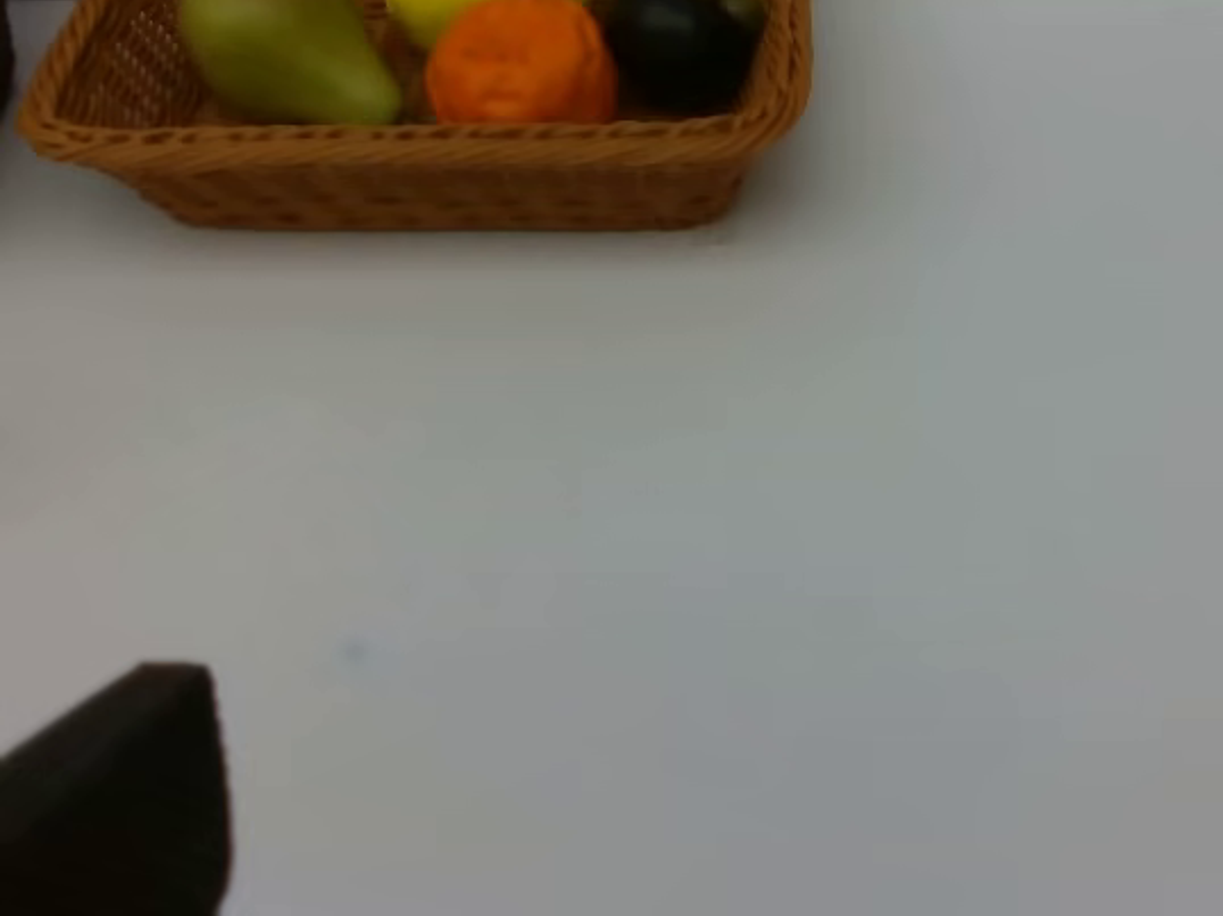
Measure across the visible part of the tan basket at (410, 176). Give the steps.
True size ≈ 29.4 cm
Opposite edges: (51, 50), (810, 50)
Apparent size = 810 − 51 = 759 px
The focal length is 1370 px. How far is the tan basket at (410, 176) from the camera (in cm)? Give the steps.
Distance from the camera = focal length × true size ÷ apparent size = 1370 × 29.4 ÷ 759 = 53.1 cm
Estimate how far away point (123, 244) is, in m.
0.572
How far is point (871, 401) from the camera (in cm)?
49.6
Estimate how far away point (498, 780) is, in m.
0.407
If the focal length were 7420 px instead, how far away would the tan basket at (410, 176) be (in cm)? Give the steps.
Distance from the camera = focal length × true size ÷ apparent size = 7420 × 29.4 ÷ 759 = 287.4 cm
